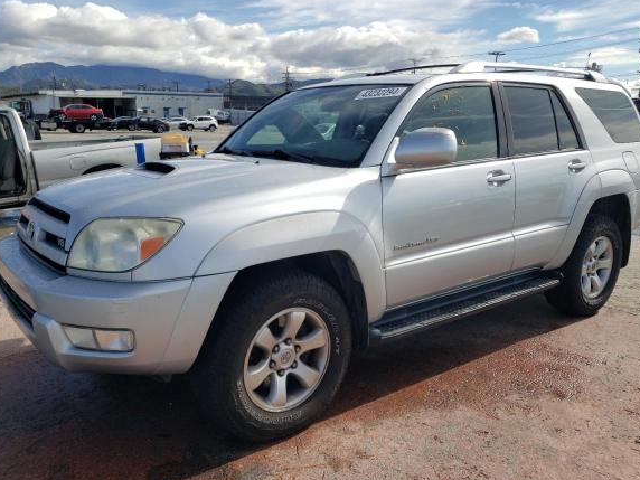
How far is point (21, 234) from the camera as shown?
3.11 metres

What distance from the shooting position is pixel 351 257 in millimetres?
2866

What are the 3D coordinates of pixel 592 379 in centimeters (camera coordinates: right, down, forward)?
(173, 89, 356)

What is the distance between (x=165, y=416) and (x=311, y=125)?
1.95m

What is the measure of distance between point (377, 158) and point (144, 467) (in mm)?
1931

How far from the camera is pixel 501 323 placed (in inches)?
180

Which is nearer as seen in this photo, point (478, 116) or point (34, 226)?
point (34, 226)

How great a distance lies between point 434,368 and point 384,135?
159cm

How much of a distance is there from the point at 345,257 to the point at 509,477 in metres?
1.28

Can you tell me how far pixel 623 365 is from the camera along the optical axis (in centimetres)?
377

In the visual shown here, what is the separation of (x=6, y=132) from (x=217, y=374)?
7608 millimetres

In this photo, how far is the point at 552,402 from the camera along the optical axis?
10.7ft

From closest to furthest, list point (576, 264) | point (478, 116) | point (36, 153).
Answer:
point (478, 116) → point (576, 264) → point (36, 153)

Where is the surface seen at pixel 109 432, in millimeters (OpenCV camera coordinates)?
(-1094, 999, 2930)

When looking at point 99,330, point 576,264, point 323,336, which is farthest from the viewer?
point 576,264

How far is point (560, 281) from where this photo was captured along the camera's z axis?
4.19 m

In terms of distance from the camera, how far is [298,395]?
2.87 m

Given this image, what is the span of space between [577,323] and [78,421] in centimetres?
371

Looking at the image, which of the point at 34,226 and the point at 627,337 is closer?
the point at 34,226

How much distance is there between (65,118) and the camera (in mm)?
44924

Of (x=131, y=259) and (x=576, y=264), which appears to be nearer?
(x=131, y=259)

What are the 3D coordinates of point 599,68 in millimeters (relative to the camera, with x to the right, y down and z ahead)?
(3324, -2038, 6679)

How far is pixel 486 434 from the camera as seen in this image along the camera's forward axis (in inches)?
115
